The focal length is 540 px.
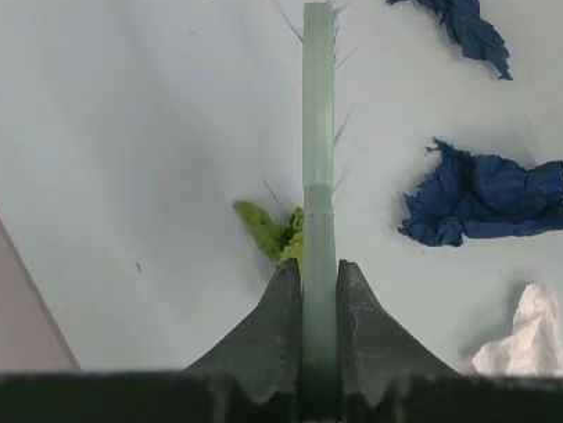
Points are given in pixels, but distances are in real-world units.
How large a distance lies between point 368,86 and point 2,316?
1.326 feet

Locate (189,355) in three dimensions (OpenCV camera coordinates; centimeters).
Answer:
(-7.7, 12.1, 46.8)

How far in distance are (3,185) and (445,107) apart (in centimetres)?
40.3

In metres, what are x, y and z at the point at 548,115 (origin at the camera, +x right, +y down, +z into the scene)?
(0.181, -0.065, 0.351)

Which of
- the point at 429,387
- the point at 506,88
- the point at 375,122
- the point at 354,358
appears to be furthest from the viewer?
the point at 375,122

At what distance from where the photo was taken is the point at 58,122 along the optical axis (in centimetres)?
49.2

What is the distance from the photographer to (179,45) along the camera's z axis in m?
0.442

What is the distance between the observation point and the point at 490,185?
1.131ft

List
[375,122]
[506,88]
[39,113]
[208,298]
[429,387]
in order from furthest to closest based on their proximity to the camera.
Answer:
[39,113]
[208,298]
[375,122]
[506,88]
[429,387]

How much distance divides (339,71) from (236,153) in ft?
0.340

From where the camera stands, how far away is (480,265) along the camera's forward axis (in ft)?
1.237

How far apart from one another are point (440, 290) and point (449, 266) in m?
0.019

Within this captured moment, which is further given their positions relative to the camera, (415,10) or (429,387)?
(415,10)

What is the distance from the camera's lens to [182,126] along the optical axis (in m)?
0.449

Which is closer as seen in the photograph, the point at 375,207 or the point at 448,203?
the point at 448,203

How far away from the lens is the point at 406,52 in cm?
38.0

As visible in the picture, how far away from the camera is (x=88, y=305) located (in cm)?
50.1

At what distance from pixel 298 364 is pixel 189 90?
38.5 cm

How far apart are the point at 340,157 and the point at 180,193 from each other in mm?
139

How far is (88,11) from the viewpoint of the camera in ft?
1.542

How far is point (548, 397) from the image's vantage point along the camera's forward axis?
0.107 feet

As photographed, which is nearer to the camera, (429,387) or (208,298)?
(429,387)

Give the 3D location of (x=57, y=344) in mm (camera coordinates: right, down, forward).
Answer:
(-223, 133, 566)
